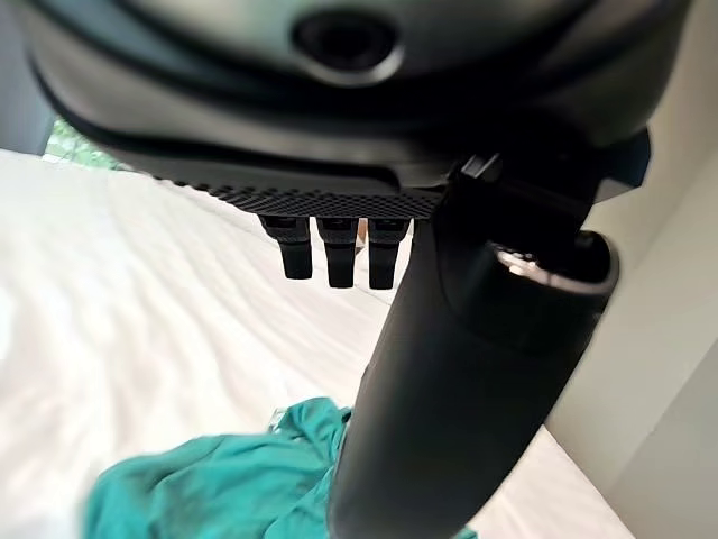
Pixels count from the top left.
In camera coordinates, the surface at [401, 310] has a depth of 0.07 m.
The picture puts the surface at [388, 230] at a depth of 0.13 m.
The actual distance between the surface at [454, 505] and the surface at [388, 230] is close to 0.09 m.
The camera is separated from the surface at [394, 400] by 0.06 m.
